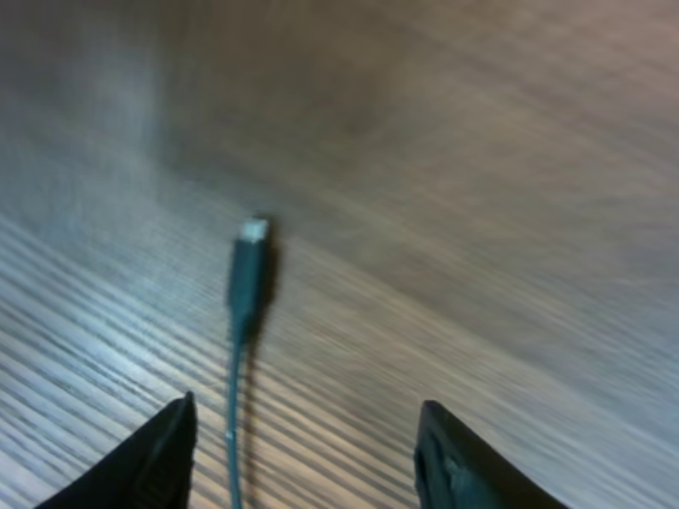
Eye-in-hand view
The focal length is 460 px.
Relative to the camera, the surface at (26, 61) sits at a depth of 15.1 cm.
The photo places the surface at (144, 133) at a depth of 14.8 cm.
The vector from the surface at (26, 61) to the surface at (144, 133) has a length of 5.2 cm.
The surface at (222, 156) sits 14.5 cm from the camera.
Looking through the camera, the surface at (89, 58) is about 14.7 cm away.
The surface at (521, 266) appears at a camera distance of 13.6 cm.
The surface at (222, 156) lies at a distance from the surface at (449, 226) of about 7.4 cm.
